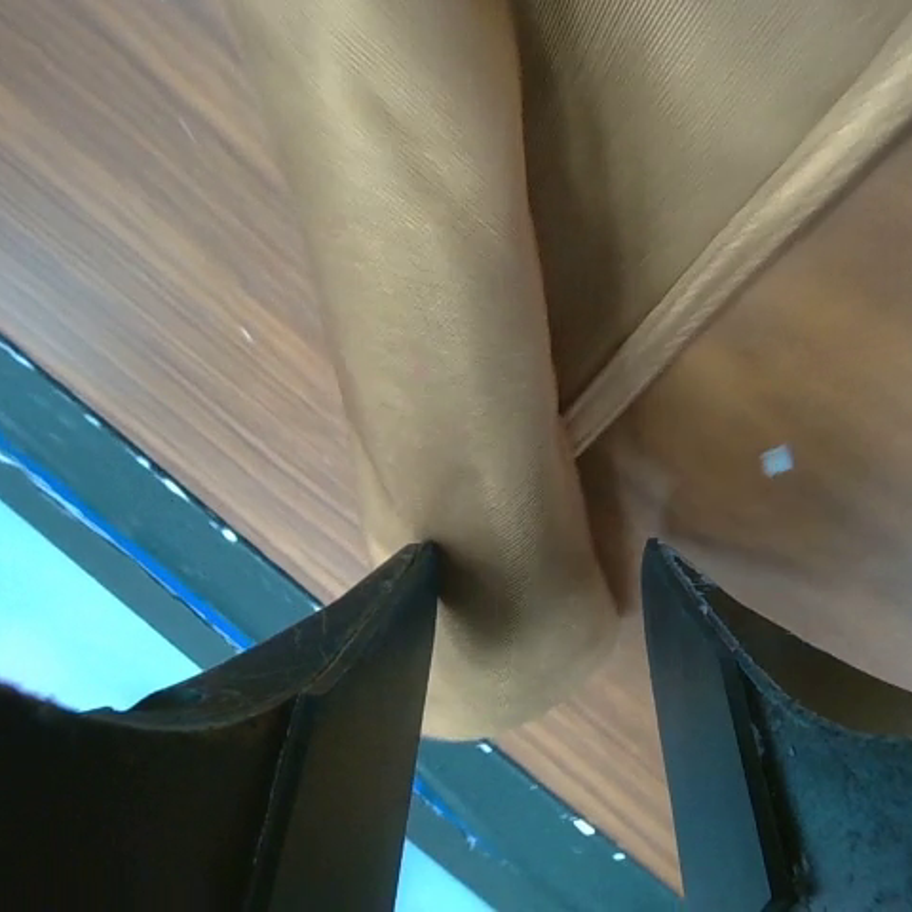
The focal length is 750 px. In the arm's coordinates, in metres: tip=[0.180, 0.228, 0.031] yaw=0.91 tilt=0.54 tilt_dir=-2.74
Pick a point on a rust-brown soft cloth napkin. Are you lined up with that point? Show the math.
Rust-brown soft cloth napkin: at (538, 185)
Where the gripper would land: (536, 557)
Error right in the picture ~ -0.008 m
Error up in the picture ~ 0.067 m
Picture right, in the arm's axes = (cos(yaw), sin(yaw)) = (cos(0.91), sin(0.91)) = (0.614, 0.790)
Picture up, in the arm's axes = (-sin(yaw), cos(yaw)) = (-0.790, 0.614)
Move = error right * picture right + error up * picture up = -0.008 * (0.614, 0.790) + 0.067 * (-0.790, 0.614) = (-0.058, 0.035) m
Goal = tip + move = (0.180, 0.228) + (-0.058, 0.035) = (0.122, 0.263) m
Distance to move = sqrt((-0.058)**2 + 0.035**2) = 0.068 m
Lined up (within 0.02 m)? 0.068 >= 0.02, so no
